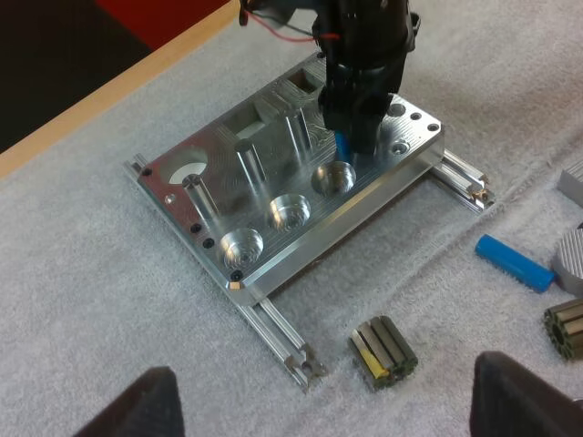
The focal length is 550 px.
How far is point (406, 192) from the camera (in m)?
0.52
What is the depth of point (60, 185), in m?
0.61
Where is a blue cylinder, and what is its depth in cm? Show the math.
Position in the image: (531, 273)
Endpoints: (479, 242), (550, 284)
Span in pixels = √((550 − 479)² + (284 − 242)²) = 82 px
Real span ≈ 6.3 cm
Distance = focal length × real span / span in pixels = 550 × 6.3 / 82 = 42.3 cm
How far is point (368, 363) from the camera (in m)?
0.41
